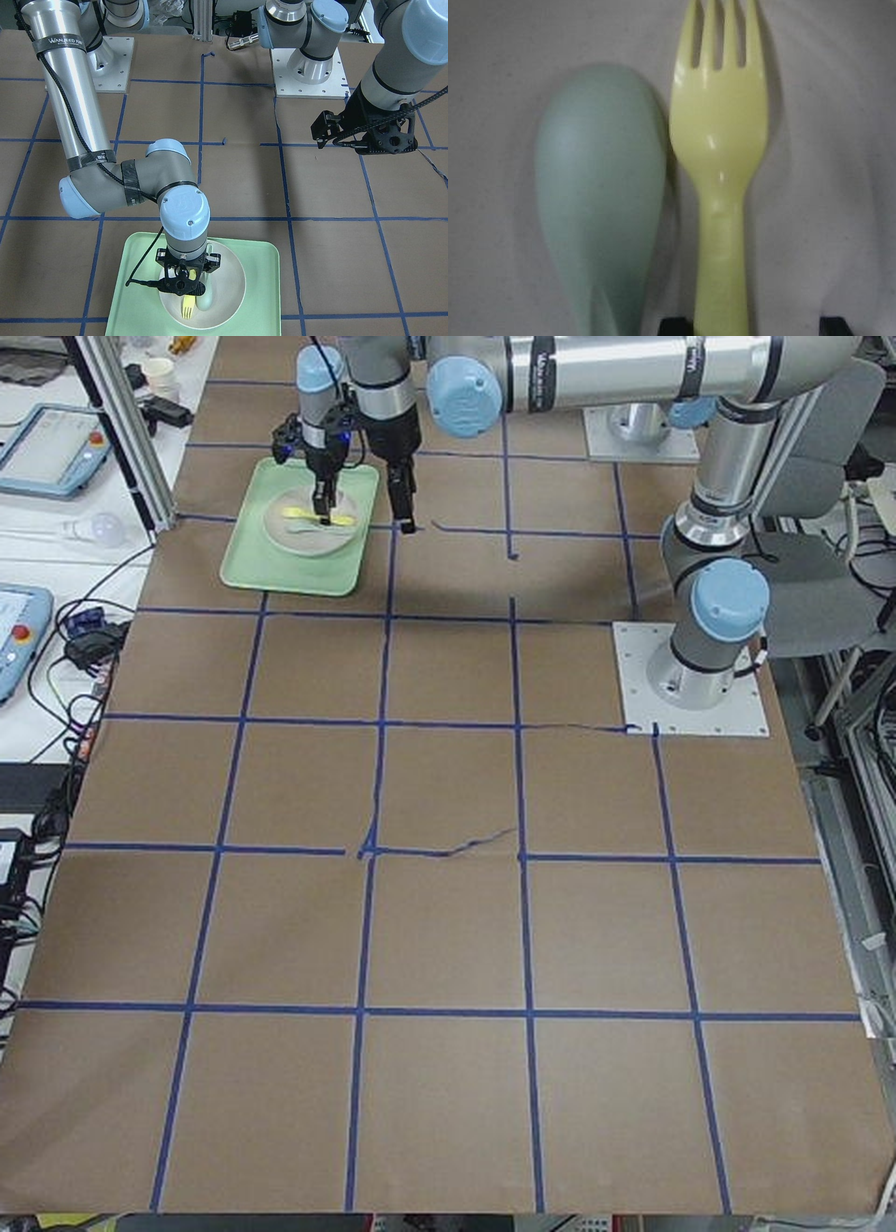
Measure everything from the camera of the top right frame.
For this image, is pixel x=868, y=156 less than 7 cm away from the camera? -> no
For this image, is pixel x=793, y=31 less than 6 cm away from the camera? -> no
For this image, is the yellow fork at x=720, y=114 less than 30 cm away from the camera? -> yes
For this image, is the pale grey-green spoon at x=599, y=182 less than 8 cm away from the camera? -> no
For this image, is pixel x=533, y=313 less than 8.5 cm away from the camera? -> no
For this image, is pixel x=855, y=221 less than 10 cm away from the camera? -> no
